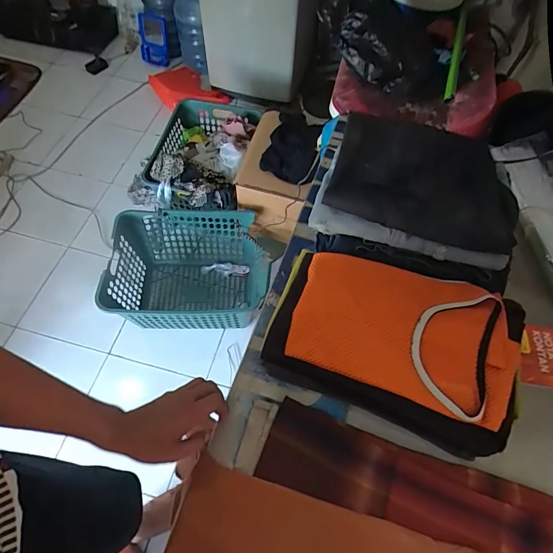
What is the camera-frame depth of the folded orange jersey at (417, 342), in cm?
52.4
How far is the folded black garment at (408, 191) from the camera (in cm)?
55.8
